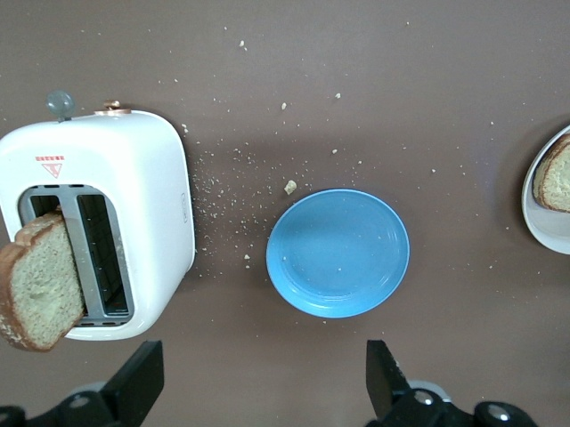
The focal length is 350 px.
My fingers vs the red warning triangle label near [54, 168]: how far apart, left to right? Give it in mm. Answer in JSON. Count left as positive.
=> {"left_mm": 189}
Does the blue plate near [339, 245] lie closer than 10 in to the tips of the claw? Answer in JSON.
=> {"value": false}
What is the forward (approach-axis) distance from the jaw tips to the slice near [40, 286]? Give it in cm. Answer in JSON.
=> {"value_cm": 12.7}
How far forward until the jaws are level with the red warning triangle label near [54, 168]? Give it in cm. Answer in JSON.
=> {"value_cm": 13.6}
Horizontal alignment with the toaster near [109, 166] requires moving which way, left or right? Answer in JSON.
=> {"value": "left"}
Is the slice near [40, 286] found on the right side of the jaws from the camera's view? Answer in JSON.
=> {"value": false}
